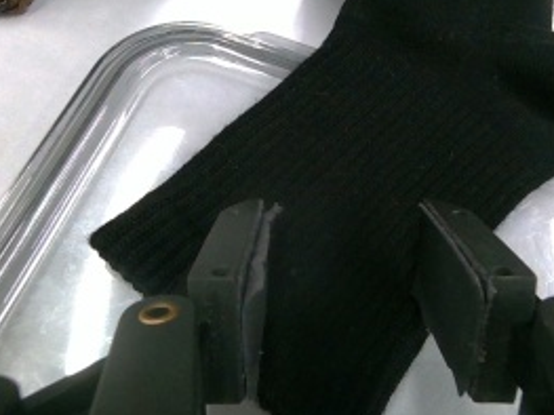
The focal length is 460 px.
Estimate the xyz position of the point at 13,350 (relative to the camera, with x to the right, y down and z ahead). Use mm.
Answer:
(-58, 31, 103)

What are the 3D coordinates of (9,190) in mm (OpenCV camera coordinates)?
(-67, -4, 118)

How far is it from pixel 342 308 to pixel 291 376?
0.056 ft

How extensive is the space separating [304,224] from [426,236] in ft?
0.088

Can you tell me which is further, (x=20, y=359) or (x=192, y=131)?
(x=192, y=131)

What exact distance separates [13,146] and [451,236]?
0.112 metres

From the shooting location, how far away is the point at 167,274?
9.6cm

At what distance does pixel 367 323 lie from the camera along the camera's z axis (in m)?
0.095

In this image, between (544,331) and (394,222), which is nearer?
(544,331)

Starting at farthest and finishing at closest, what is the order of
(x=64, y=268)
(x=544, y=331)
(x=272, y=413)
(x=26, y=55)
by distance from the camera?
(x=26, y=55) → (x=64, y=268) → (x=272, y=413) → (x=544, y=331)

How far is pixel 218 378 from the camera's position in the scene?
0.069 metres

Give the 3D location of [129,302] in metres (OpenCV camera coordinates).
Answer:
(-0.032, 0.021, 0.100)

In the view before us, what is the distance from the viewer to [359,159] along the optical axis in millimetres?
112

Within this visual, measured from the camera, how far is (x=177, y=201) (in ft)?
0.335

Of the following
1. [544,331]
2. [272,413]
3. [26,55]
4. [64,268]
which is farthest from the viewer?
[26,55]

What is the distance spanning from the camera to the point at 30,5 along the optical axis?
0.143 metres

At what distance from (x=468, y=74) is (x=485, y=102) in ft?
0.035

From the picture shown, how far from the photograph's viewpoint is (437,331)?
84mm

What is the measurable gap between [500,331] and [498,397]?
0.012 metres

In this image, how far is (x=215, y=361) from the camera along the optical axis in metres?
0.069

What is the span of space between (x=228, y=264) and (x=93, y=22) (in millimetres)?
109

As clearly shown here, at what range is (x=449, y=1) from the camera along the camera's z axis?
0.143 m

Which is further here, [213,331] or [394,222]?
[394,222]
